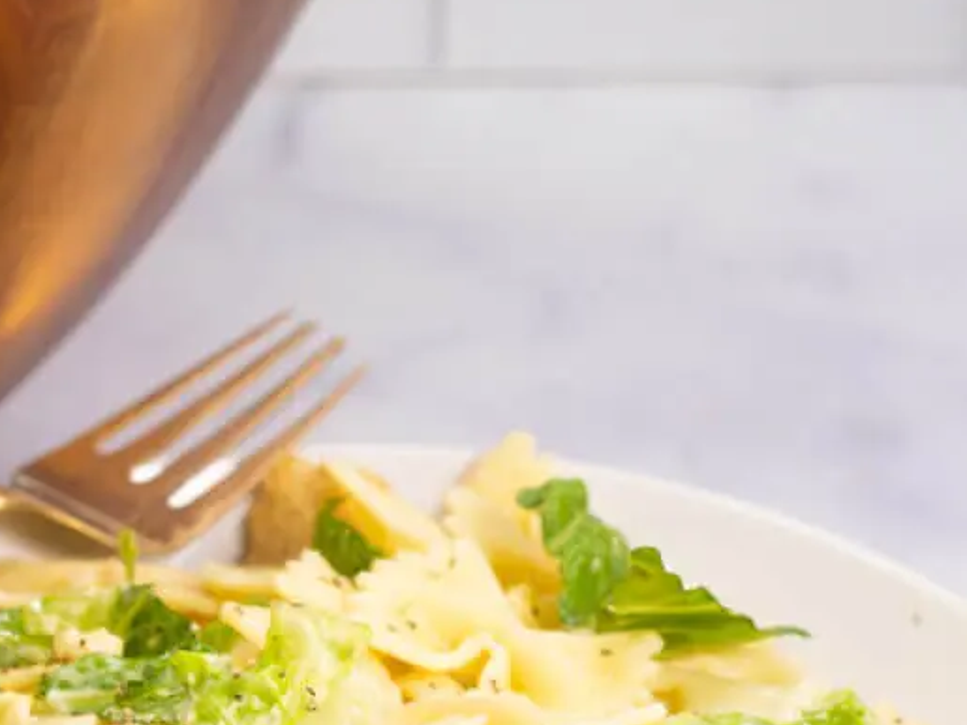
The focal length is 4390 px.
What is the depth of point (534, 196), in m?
1.124
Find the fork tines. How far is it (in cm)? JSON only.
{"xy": [196, 436], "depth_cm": 86.2}
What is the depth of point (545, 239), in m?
1.098
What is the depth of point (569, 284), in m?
1.071
